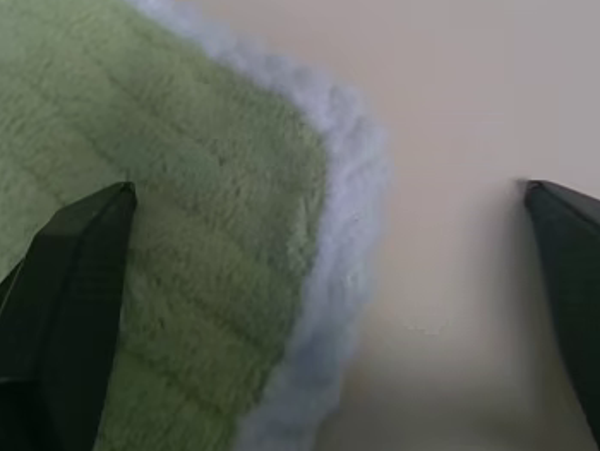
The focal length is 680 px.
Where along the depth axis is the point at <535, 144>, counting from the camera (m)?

Roughly 0.133 m.

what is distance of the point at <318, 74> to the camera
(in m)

Roughly 0.138 m.

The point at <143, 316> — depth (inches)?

Roughly 4.8 in.

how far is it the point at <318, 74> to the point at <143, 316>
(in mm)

Roughly 59 mm.

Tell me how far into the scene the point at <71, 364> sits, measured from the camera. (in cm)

Roughly 9.0 cm.

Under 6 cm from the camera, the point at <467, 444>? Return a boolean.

False

